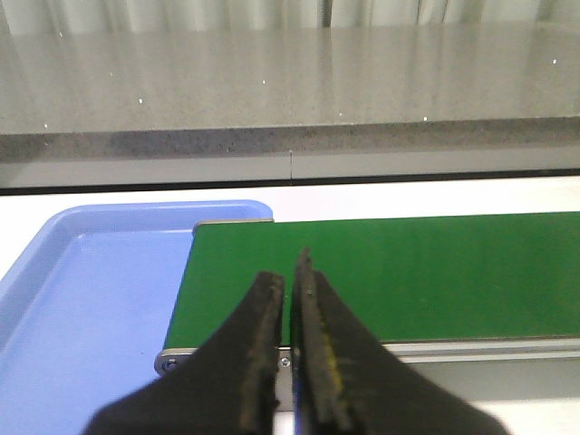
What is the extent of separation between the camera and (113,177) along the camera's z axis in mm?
626

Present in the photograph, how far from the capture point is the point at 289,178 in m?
0.64

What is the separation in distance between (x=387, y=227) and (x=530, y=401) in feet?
0.58

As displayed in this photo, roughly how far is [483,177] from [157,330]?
47.6 cm

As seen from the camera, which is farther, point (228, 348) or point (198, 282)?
point (198, 282)

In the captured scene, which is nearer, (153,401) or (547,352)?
(153,401)

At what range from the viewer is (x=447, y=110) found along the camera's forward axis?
23.88 inches

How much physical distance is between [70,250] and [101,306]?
0.365 feet

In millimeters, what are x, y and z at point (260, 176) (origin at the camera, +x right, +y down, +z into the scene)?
(-43, -30, 632)

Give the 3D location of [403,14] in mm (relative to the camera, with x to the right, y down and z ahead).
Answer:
(277, -449, 1096)

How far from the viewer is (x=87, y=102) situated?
0.67 meters

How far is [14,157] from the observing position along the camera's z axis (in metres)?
0.60

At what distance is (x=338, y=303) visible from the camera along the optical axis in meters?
0.10

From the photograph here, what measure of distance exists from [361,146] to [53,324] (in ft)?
1.35

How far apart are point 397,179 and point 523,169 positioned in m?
0.17

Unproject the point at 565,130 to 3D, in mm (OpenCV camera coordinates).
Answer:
(359, -87, 585)

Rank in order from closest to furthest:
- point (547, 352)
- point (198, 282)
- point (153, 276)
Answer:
point (547, 352)
point (198, 282)
point (153, 276)

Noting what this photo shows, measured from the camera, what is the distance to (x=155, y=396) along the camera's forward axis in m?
0.06

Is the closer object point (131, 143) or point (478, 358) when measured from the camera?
point (478, 358)

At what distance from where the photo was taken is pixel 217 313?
343 millimetres

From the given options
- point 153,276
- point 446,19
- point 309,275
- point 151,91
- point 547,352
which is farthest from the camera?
point 446,19

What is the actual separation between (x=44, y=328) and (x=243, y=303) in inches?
15.82

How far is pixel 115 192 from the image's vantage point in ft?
2.08
